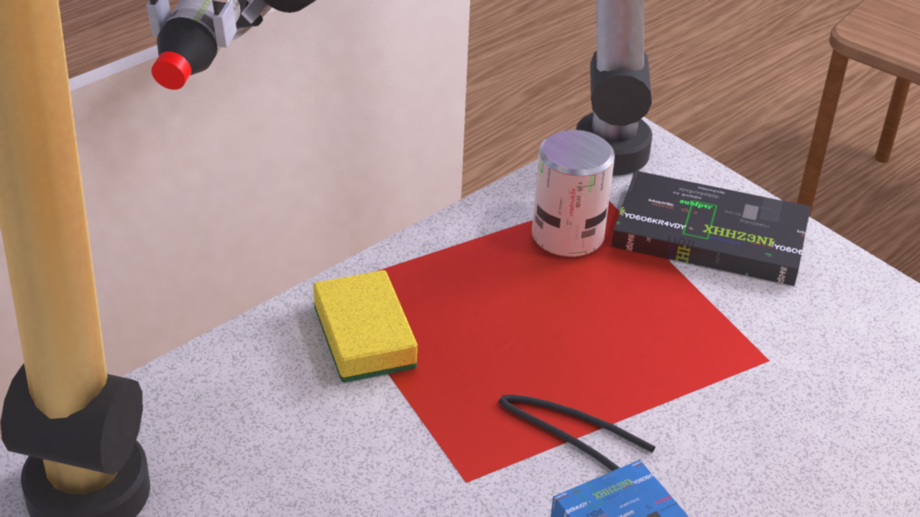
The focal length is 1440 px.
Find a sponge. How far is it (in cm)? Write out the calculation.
Pixel: (364, 326)
Endpoints: (326, 339), (403, 311)
Span in pixels = sqrt((403 - 326)^2 + (339 - 311)^2) = 82 px
Actual span: about 7.6 cm
Distance from the camera = focal length * actual span / span in pixels = 1440 * 7.6 / 82 = 133.5 cm
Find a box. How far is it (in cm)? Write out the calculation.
Pixel: (712, 227)
Endpoints: (622, 207), (803, 246)
Span in pixels = sqrt((803 - 622)^2 + (246 - 207)^2) = 185 px
Actual span: about 18.6 cm
Distance from the camera = focal length * actual span / span in pixels = 1440 * 18.6 / 185 = 144.8 cm
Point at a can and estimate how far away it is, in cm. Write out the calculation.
Pixel: (572, 192)
Endpoints: (563, 255), (579, 131)
Span in pixels = sqrt((579 - 563)^2 + (255 - 131)^2) = 125 px
Actual span: about 12.6 cm
Distance from the camera = focal length * actual span / span in pixels = 1440 * 12.6 / 125 = 145.2 cm
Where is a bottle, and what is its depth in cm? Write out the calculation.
Pixel: (187, 42)
Endpoints: (162, 28), (213, 59)
Span in pixels = sqrt((213 - 162)^2 + (59 - 28)^2) = 60 px
Actual span: about 4.9 cm
Distance from the camera = focal length * actual span / span in pixels = 1440 * 4.9 / 60 = 117.6 cm
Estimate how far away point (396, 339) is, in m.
1.308
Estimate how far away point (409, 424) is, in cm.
127.2
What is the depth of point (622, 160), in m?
1.545
